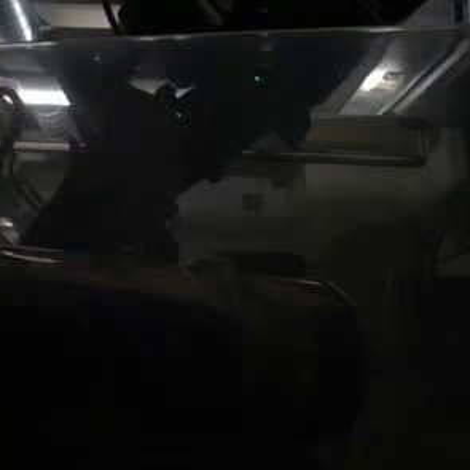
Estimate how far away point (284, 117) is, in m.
0.372
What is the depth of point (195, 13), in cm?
35.8
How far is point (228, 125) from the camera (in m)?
0.352
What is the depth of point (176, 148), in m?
0.345
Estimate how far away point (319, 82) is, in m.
0.371
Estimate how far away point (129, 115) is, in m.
0.282
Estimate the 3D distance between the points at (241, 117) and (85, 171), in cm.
11.2
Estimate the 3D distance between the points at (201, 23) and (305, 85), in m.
0.087
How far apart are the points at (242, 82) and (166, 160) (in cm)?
7.7
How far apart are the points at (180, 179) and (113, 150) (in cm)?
7.3
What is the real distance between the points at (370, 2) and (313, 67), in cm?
6.2
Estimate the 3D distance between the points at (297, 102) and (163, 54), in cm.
10.1
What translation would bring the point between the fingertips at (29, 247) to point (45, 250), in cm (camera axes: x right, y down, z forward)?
1.1, 0.2, 0.2
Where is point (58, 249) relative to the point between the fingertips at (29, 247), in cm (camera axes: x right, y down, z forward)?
1.9, 0.1, 0.1
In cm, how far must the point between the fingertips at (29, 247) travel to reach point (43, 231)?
2.0
